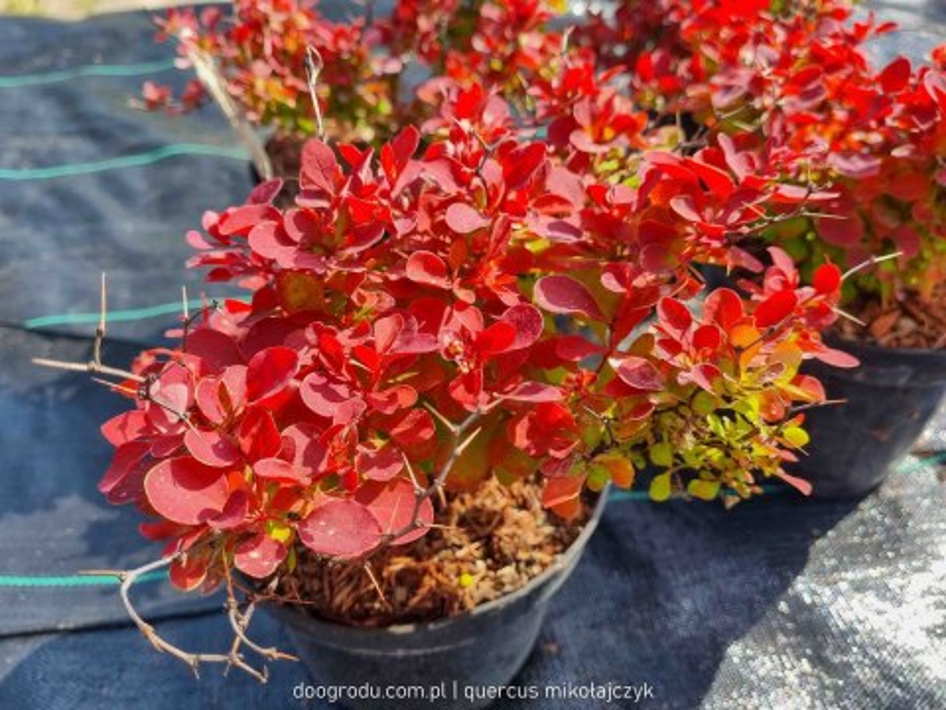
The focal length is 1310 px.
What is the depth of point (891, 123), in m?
0.68
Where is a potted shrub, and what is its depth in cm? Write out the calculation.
Pixel: (462, 381)
Endpoints: (125, 576), (828, 198)
Span in pixels = √((828 - 125)² + (576 - 198)²) = 798 px
True span ≈ 34.5 cm
Depth = focal length · true span / span in pixels = 1310 · 34.5 / 798 = 56.6 cm
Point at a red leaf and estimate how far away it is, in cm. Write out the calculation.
Pixel: (186, 490)
Endpoints: (144, 484), (227, 496)
Span in pixels = √((227 - 144)² + (496 - 484)²) = 84 px
True span ≈ 3.2 cm
Depth = focal length · true span / span in pixels = 1310 · 3.2 / 84 = 49.9 cm
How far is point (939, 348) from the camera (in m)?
0.75
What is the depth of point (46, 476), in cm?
85.5
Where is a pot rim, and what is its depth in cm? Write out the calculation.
Pixel: (483, 606)
Endpoints: (274, 610), (598, 523)
Span in pixels = √((598 - 274)² + (610 - 523)²) = 335 px
True span ≈ 16.1 cm
Depth = focal length · true span / span in pixels = 1310 · 16.1 / 335 = 63.0 cm
